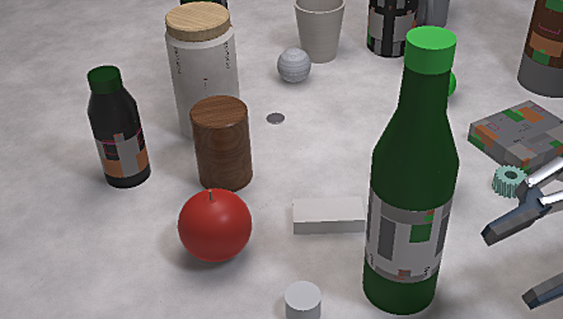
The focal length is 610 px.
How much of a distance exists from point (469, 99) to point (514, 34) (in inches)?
7.47

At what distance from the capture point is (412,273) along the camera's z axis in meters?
0.454

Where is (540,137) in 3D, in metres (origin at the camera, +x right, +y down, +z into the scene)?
(0.267, -0.022, 0.621)

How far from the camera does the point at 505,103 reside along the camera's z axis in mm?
714

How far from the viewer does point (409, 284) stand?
461 mm

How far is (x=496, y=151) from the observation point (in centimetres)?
62.4

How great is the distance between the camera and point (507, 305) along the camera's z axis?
489 millimetres

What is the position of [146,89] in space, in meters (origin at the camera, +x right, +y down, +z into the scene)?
(-0.170, -0.088, 0.765)

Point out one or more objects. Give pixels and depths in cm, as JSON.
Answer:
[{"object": "bottle", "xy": [412, 181], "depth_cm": 39.9}, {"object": "ball", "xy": [294, 65], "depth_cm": 73.7}, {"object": "block", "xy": [328, 215], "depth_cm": 55.5}]

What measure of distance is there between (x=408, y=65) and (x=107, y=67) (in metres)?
0.314

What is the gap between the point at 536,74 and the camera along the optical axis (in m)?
0.715

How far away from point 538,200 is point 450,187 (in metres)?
0.056

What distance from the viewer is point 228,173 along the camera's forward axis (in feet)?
1.933

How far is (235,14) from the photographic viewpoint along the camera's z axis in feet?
3.038
